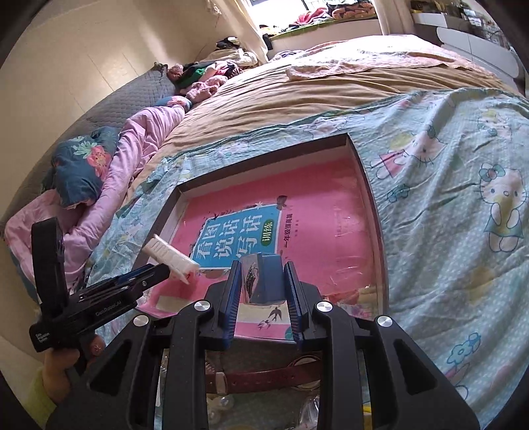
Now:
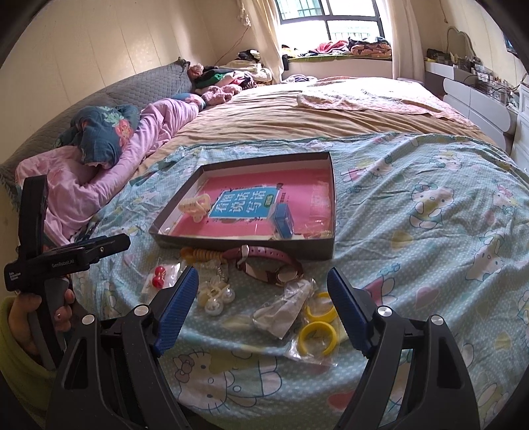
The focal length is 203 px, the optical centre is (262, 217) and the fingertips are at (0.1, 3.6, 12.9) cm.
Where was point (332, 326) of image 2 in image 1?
out of view
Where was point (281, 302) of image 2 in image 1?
[304, 429]
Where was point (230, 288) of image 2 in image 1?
[226, 395]
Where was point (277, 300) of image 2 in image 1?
[299, 425]
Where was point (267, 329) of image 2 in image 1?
out of view
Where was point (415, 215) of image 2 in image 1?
[494, 230]
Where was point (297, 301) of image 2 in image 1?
out of view
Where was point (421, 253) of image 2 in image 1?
[506, 304]
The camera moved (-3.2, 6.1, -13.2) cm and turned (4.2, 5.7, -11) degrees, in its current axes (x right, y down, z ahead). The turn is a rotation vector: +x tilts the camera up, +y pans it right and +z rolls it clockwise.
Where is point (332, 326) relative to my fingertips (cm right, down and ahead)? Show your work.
In image 1: out of view, so can't triangulate
Estimated depth ≈ 16.2 cm
Right of the camera ≈ 6.5 cm
Down from the camera ≈ 10.2 cm
From the fingertips = (right, down, depth) − fingertips = (6.5, 10.2, 16.2) − (0.1, 3.6, 12.9) = (6.4, 6.6, 3.3) cm
Between the fingers? no
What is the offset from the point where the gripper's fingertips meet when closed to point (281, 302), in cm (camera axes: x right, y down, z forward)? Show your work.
In image 1: (304, 429)
Lens distortion: too large to triangulate
Estimated depth ≈ 19.3 cm
Right of the camera ≈ 1.9 cm
Down from the camera ≈ 8.6 cm
From the fingertips = (right, down, depth) − fingertips = (1.9, 8.6, 19.3) − (0.1, 3.6, 12.9) = (1.8, 5.0, 6.4) cm
Between the fingers? no
